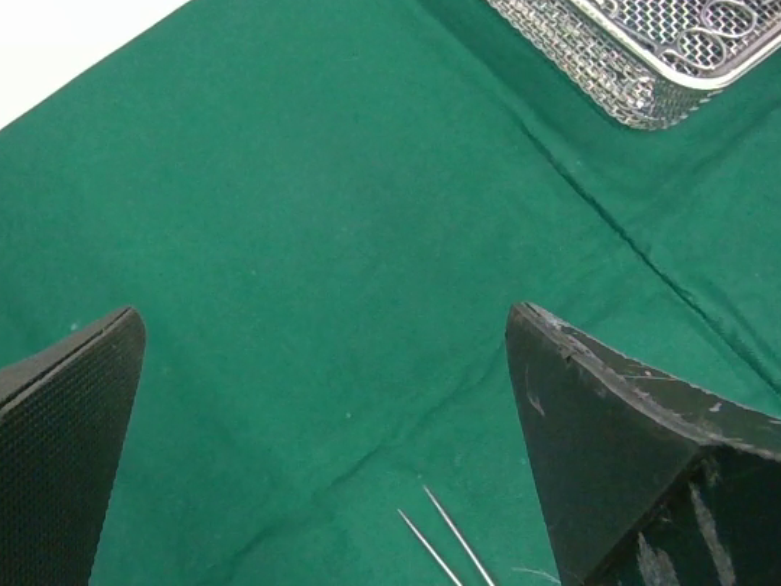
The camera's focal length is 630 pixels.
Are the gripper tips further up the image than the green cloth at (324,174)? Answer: no
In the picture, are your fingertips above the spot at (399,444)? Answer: yes
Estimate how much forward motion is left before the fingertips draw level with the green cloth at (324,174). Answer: roughly 19.3cm
